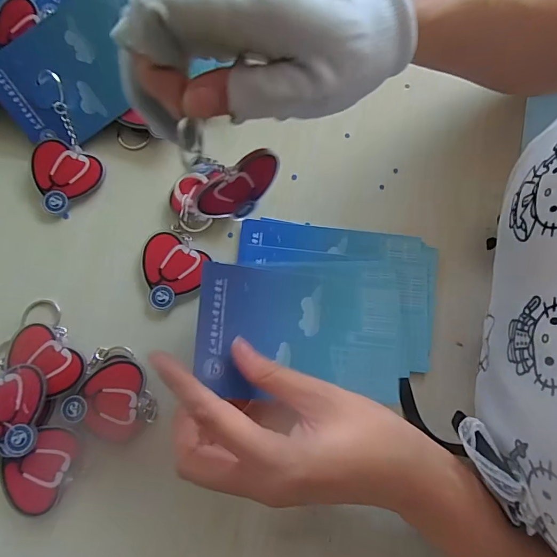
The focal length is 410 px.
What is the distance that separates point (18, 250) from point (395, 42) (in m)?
0.273

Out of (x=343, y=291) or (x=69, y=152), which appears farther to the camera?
(x=69, y=152)

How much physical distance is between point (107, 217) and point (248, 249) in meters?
0.106

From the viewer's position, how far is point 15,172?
30.0cm

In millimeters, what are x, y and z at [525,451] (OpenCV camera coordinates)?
(118, 83, 194)

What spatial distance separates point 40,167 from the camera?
0.298 metres

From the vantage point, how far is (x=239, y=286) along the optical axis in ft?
0.820

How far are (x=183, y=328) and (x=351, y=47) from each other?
19.3cm

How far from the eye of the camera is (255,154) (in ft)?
0.705

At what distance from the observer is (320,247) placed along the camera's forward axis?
0.297 meters

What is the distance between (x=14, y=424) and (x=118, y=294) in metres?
0.099

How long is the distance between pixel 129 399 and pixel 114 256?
101mm

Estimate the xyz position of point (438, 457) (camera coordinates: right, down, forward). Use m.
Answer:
(0.082, 0.092, 0.207)

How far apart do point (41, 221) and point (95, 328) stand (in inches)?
3.53

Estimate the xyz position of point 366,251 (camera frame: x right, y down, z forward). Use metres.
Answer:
(0.065, -0.020, 0.297)

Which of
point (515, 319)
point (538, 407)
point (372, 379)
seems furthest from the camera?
point (372, 379)

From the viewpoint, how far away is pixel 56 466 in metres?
0.247

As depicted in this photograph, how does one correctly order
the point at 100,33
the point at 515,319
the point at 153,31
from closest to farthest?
1. the point at 153,31
2. the point at 515,319
3. the point at 100,33

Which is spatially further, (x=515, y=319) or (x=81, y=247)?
(x=81, y=247)

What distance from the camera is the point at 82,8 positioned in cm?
29.1

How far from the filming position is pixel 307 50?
0.161 metres

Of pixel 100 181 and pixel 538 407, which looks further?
pixel 100 181

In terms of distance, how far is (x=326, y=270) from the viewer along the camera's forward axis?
0.283 metres
